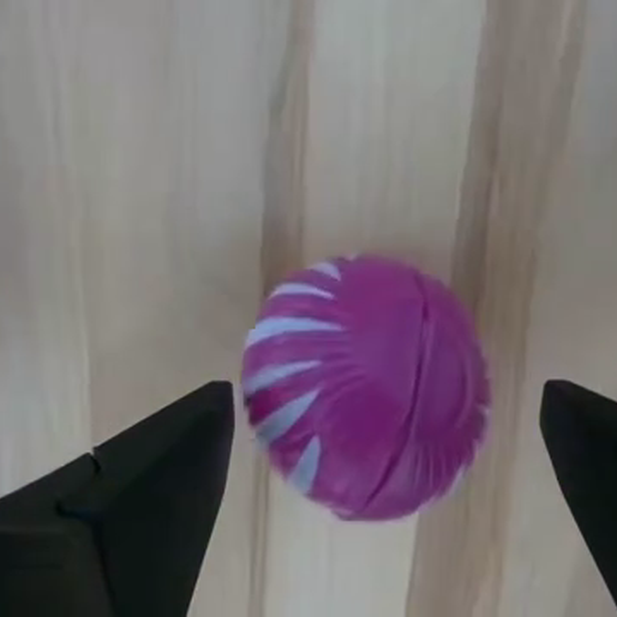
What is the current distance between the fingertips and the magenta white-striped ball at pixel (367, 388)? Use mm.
14 millimeters.
